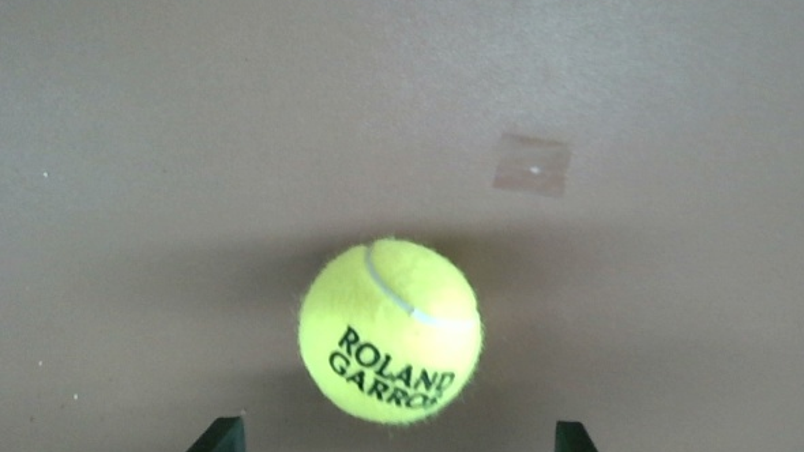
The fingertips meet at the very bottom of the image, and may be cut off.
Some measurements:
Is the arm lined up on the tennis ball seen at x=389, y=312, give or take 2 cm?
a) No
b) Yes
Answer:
a
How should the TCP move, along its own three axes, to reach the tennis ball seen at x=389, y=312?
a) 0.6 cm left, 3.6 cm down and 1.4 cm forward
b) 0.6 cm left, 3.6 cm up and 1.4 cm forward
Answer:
b
